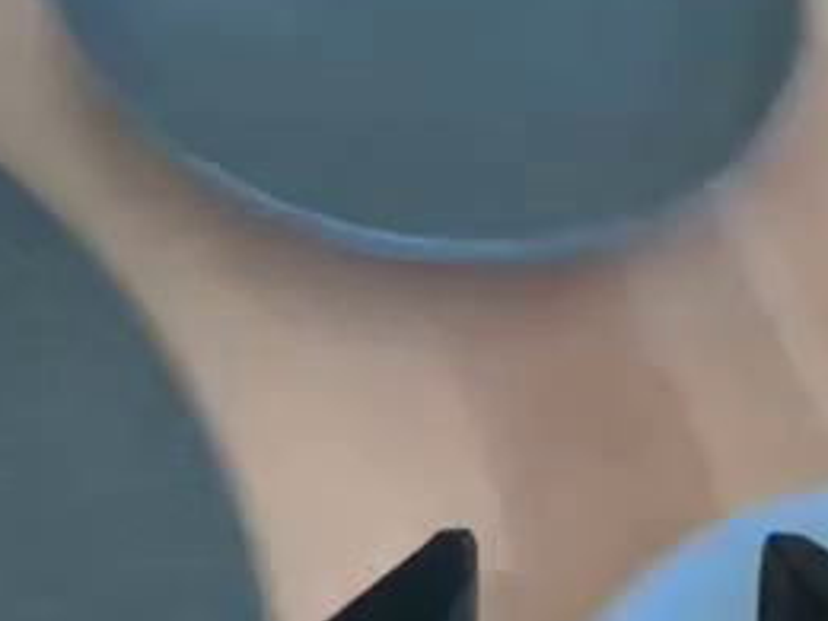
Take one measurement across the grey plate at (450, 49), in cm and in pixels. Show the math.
Physical size ≈ 17.3 cm
Edge pixels: (87, 58), (794, 58)
Apparent size = 794 - 87 = 707 px
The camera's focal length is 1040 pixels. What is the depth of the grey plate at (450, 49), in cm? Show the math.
Distance = focal length × physical size / apparent size = 1040 × 17.3 / 707 = 25.4 cm
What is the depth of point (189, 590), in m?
0.198
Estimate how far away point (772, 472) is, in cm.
23.6
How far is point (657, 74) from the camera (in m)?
0.272
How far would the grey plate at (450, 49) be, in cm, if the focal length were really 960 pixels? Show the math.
Distance = focal length × physical size / apparent size = 960 × 17.3 / 707 = 23.5 cm
